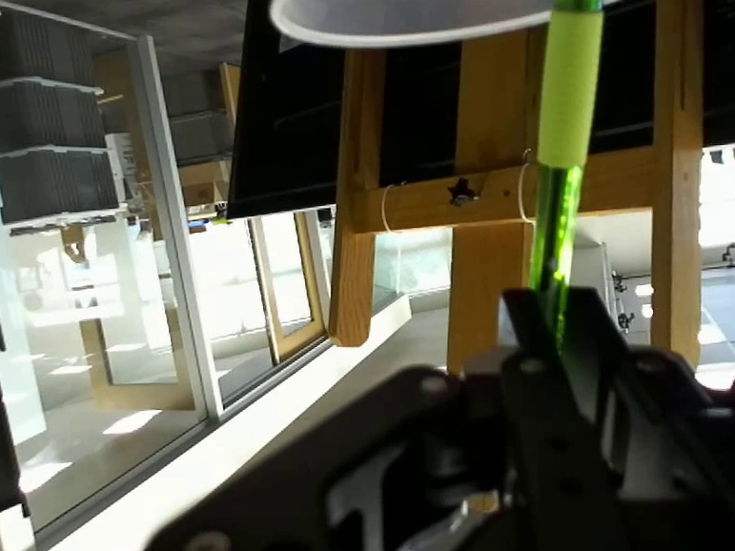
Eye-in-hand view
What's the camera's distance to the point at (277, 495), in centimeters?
9.5 cm

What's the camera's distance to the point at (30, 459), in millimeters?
3438 mm

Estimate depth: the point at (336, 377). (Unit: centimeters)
542.9 cm

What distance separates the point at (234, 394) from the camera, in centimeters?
458.8 cm

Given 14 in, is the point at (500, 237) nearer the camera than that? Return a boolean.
false

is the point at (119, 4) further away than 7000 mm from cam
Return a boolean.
false

